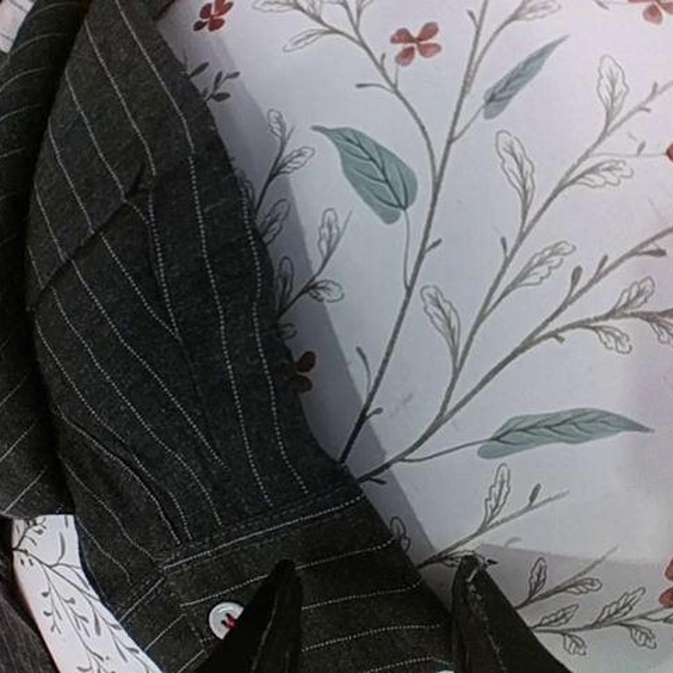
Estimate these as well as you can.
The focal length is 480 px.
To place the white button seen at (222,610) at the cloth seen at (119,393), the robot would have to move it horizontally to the left in the image.
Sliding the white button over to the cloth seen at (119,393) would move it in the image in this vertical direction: up.
